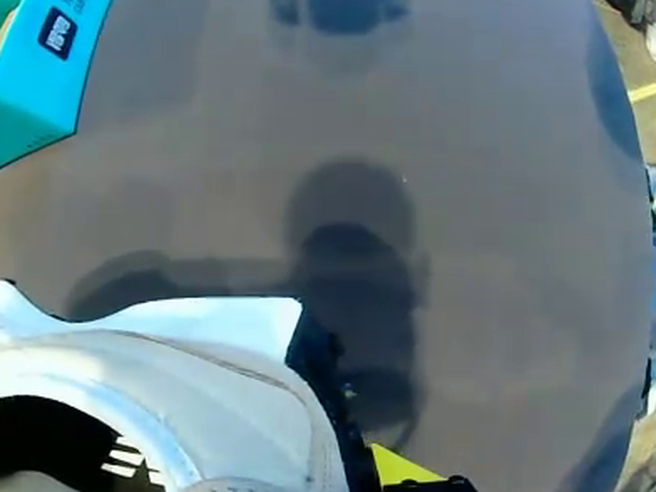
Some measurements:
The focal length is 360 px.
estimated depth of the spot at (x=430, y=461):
0.274 m.
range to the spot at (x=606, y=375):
0.275 m.
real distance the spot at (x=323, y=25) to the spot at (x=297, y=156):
0.148 m.
